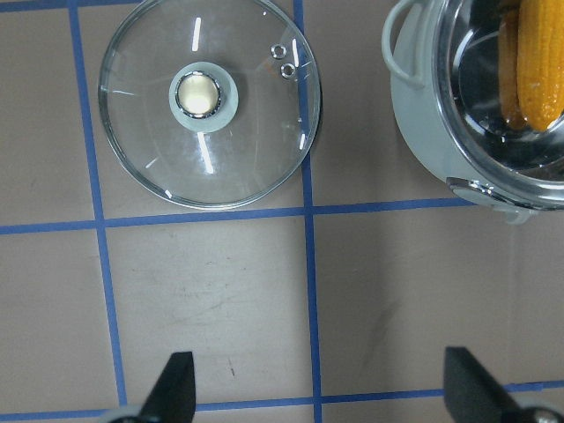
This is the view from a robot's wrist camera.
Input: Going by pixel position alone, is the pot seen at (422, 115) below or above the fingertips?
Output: In the 2D image, the pot seen at (422, 115) is above the fingertips.
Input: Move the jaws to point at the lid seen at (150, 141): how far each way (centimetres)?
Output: 16 cm to the left and 11 cm up.
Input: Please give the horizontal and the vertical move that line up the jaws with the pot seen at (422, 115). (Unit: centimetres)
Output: You'd go 11 cm to the right and 12 cm up.
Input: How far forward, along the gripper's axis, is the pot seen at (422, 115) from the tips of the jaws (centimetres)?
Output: Around 21 cm to go.
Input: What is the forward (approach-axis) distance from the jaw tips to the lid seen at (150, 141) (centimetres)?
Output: About 30 cm, forward only.
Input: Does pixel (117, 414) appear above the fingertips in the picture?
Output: No.
